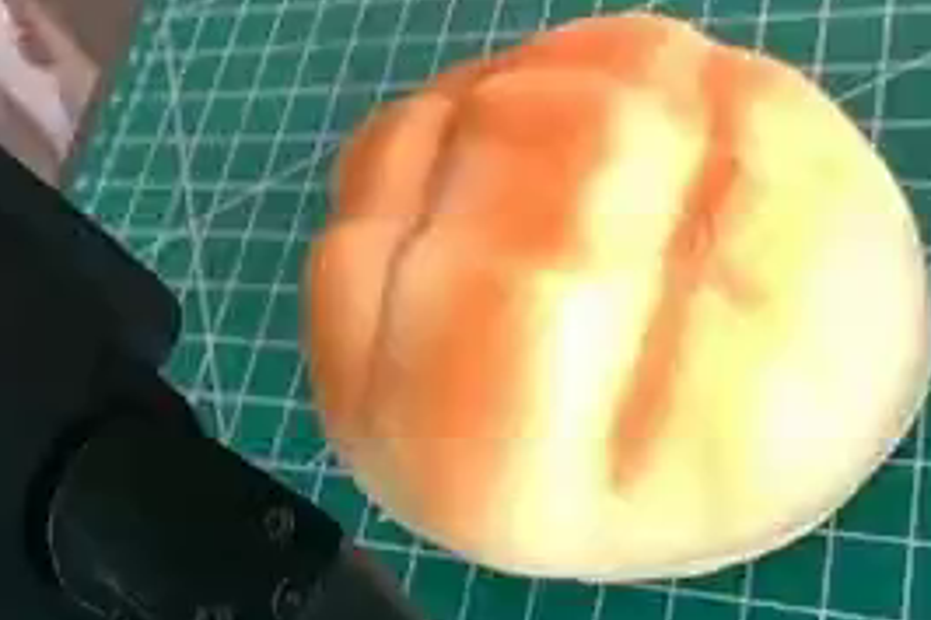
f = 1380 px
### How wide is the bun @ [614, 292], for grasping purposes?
To grasp the bun @ [614, 292], the gripper must open about 7.5 cm.

